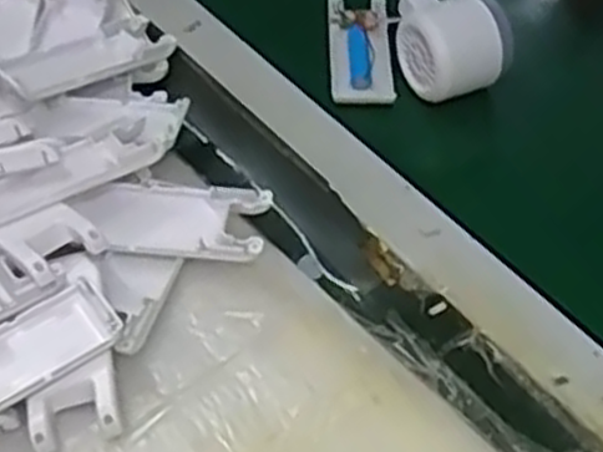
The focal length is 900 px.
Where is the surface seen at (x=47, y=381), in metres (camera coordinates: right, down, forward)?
(-0.112, 0.069, 0.405)

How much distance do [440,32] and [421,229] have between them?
12.8cm

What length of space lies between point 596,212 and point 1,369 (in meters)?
0.596

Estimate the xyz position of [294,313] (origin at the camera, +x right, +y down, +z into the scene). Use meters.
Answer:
(-0.003, 0.043, 0.441)

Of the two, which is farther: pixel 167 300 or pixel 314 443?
pixel 167 300

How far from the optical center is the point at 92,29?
0.565 metres

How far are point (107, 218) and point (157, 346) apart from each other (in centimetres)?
8.3

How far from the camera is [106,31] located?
56.4cm

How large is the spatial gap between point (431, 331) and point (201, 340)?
0.114 metres

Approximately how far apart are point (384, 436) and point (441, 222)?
140 mm

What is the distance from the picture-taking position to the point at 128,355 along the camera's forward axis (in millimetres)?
428

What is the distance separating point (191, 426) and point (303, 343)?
6.5cm

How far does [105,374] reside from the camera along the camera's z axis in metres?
0.412

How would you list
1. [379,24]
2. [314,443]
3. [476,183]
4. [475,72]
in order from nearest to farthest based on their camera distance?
[314,443] → [475,72] → [379,24] → [476,183]

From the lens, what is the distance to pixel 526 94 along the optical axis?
805 millimetres

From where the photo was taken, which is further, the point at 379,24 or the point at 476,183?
the point at 476,183

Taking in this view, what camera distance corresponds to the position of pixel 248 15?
733mm

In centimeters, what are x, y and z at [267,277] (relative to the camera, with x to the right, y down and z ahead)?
(-1.7, 2.6, 45.5)

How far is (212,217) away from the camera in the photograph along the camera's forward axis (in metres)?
0.471

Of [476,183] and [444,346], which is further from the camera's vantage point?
[476,183]

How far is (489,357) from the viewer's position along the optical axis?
0.440m

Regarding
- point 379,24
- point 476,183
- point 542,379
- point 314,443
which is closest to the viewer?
point 314,443

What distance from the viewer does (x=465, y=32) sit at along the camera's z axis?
528 millimetres
